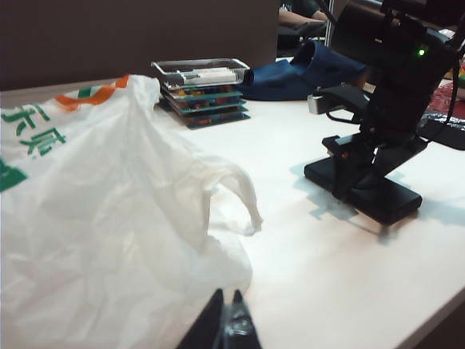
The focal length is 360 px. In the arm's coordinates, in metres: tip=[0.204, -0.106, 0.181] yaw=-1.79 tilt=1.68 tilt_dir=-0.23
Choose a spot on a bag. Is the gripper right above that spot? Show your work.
Bag: pixel (114, 264)
Spot straight below the gripper: below the picture
Gap right in the picture ≈ -0.094 m
Gap up in the picture ≈ 0.127 m
Picture right, in the arm's axes = (cos(yaw), sin(yaw)) = (cos(-1.79), sin(-1.79)) = (-0.217, -0.976)
Picture up, in the arm's axes = (-sin(yaw), cos(yaw)) = (0.976, -0.217)
Move = gap right * picture right + gap up * picture up = -0.094 * (-0.217, -0.976) + 0.127 * (0.976, -0.217) = (0.144, 0.064) m
New position = tip + move = (0.204, -0.106) + (0.144, 0.064) = (0.348, -0.042) m
Distance to move = sqrt(0.144^2 + 0.064^2) = 0.158 m
Lined up (within 0.02 m)? 0.158 >= 0.02, so no
